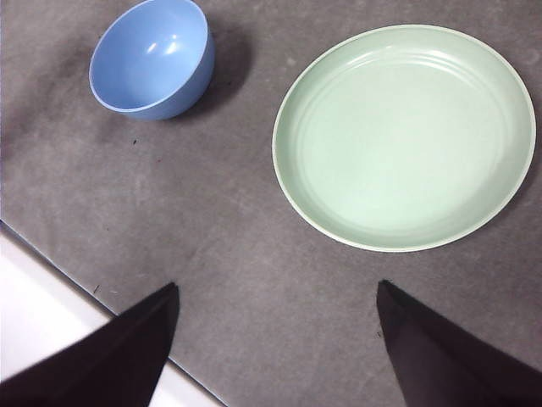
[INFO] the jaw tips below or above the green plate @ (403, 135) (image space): below
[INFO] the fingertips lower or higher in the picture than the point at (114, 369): higher
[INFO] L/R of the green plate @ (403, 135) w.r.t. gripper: right
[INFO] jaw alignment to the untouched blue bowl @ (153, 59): 13.9 cm to the left, 6.5 cm up
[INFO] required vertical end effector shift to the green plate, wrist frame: 0.7 cm up
